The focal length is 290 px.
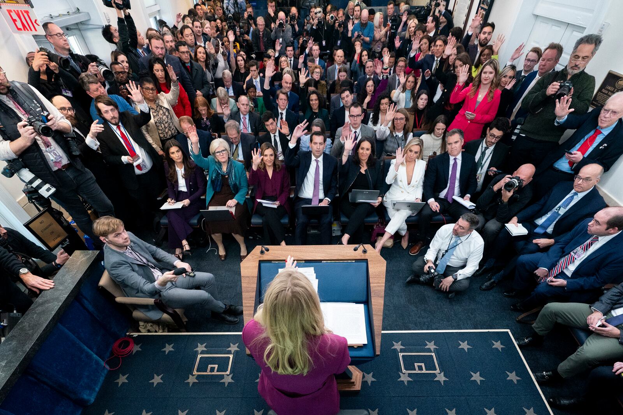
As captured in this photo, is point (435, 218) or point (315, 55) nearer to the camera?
point (435, 218)

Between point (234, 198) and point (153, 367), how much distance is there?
1.93 m

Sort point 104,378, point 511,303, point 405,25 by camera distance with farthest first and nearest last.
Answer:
1. point 405,25
2. point 511,303
3. point 104,378

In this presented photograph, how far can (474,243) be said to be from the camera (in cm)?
305

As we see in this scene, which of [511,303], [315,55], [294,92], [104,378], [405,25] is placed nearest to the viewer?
[104,378]

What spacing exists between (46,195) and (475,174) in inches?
188

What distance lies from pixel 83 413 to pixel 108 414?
20cm

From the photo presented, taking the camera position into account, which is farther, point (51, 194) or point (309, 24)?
point (309, 24)

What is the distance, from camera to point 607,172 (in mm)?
3355

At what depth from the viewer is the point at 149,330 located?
2.87 m

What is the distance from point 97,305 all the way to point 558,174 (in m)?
4.98

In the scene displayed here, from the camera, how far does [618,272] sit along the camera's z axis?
8.11 ft

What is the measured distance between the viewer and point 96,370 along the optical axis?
2434 mm

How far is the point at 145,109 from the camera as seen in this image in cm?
381

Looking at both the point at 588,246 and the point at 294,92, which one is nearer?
the point at 588,246

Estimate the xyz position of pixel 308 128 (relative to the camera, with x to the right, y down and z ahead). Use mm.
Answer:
(-44, -1371, 5062)

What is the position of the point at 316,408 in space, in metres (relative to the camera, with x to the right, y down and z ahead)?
(0.03, 1.15, 1.67)

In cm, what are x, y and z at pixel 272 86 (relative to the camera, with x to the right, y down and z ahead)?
(-72, -225, 543)

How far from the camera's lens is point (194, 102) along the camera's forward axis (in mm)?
4855

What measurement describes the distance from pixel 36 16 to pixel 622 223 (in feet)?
22.8

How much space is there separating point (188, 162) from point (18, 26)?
2732 mm

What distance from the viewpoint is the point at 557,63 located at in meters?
4.23

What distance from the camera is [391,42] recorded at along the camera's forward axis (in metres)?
7.90
